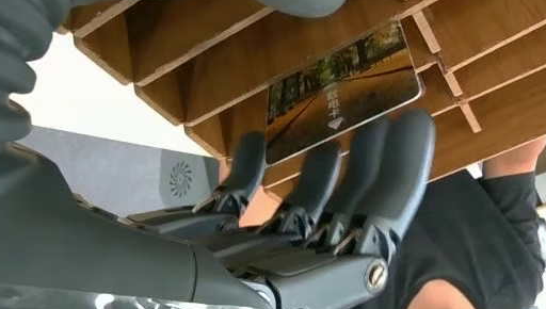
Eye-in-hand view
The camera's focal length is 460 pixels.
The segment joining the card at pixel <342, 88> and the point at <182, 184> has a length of 42.5 inches.
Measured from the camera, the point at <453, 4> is 6.2 inches away.
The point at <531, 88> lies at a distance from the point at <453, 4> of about 2.3 inches.
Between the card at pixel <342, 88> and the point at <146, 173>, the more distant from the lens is the point at <146, 173>.
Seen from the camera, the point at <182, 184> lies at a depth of 46.9 inches.
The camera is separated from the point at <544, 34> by 6.3 inches.
